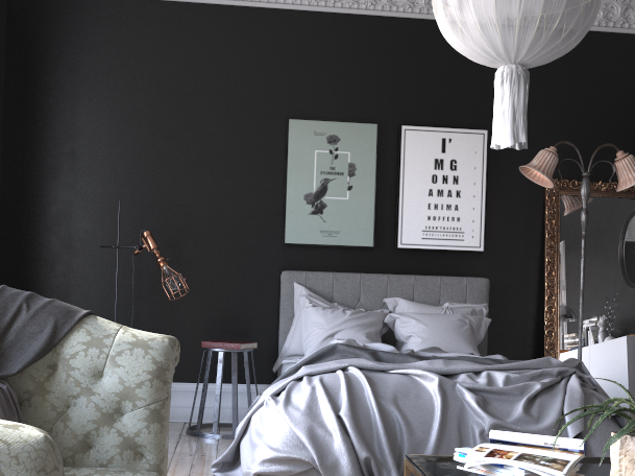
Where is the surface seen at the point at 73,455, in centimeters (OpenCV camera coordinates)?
(-96, 86, 364)

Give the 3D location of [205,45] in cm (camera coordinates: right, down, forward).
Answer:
(-94, -161, 792)

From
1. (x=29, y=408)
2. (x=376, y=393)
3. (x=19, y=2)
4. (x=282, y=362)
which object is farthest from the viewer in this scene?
(x=19, y=2)

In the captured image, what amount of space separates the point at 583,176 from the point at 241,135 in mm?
3029

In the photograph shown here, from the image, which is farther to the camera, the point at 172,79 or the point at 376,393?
the point at 172,79

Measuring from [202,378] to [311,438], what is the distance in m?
2.98

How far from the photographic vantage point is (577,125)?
818 cm

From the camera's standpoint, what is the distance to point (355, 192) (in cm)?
793

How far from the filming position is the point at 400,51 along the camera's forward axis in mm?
8068

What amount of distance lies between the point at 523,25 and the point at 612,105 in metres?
4.47

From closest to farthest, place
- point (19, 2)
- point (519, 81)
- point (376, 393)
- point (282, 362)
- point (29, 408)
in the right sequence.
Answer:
point (29, 408) < point (519, 81) < point (376, 393) < point (282, 362) < point (19, 2)

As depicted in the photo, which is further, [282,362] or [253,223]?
[253,223]

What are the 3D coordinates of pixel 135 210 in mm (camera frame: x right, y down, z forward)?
(-1521, -227, 7803)

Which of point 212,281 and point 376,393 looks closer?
point 376,393

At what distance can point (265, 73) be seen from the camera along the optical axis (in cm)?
795

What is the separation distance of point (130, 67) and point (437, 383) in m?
4.11

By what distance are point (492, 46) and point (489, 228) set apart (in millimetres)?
3976

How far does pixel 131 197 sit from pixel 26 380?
4265 millimetres

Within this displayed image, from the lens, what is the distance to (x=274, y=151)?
793cm

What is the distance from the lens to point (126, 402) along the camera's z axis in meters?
3.69

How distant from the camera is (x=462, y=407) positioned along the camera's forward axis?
17.1 ft

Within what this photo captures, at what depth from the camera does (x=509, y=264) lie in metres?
8.06

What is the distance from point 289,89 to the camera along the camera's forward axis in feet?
26.1
